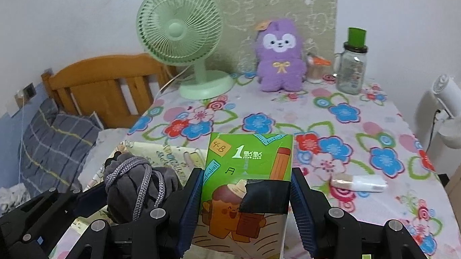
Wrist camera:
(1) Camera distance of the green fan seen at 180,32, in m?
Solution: 0.421
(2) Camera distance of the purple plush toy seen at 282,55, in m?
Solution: 0.542
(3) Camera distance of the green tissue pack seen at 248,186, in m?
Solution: 0.102
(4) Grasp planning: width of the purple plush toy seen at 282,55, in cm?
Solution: 13.2
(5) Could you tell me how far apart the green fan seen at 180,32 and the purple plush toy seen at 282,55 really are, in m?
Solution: 0.274
